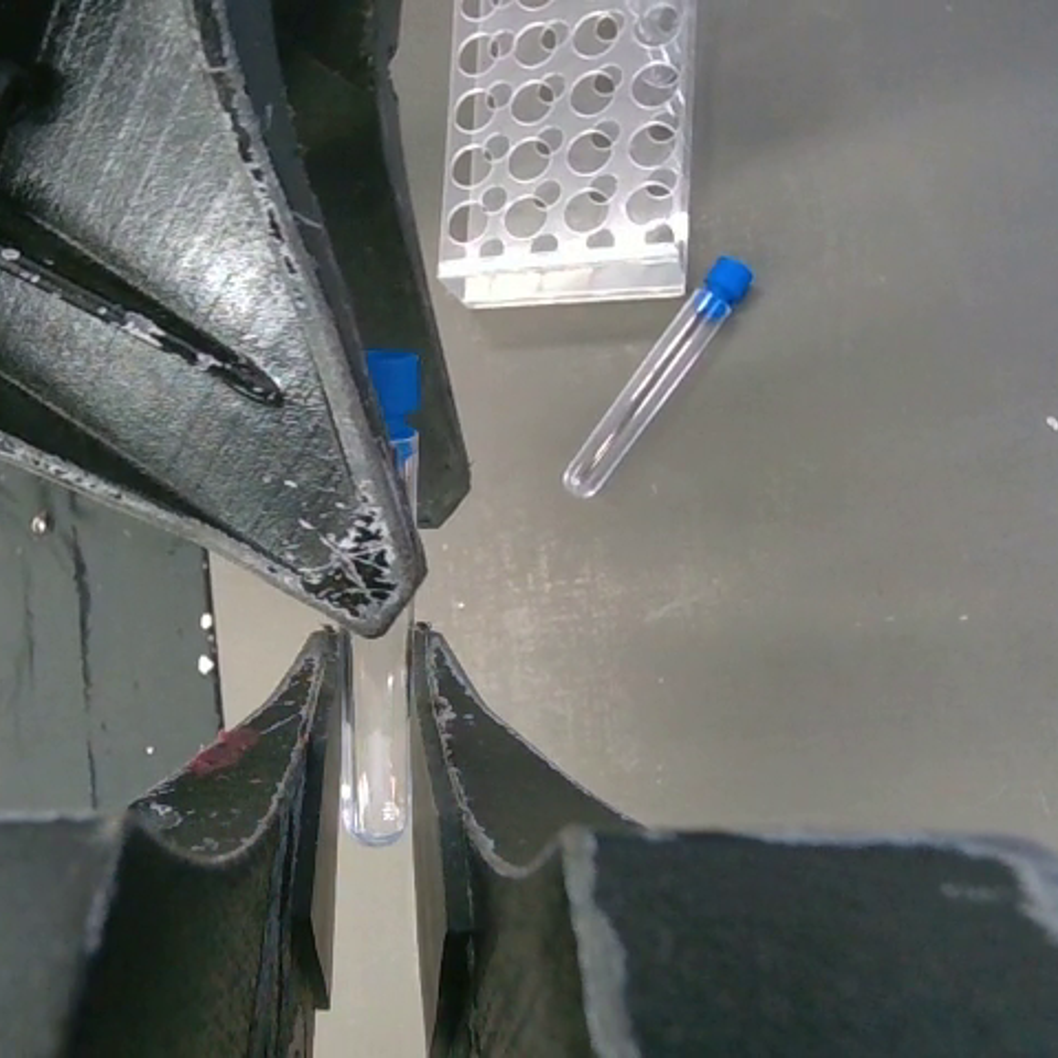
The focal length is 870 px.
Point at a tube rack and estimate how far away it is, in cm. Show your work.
Position in the image: (569, 155)
Edges: (446, 148), (688, 158)
Span in the image = √((688 - 446)² + (158 - 148)²) = 242 px
Actual span ≈ 7.7 cm
Distance = focal length · actual span / span in the image = 870 · 7.7 / 242 = 27.7 cm
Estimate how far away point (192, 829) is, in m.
0.070
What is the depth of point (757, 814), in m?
0.266
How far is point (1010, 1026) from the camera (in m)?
0.030
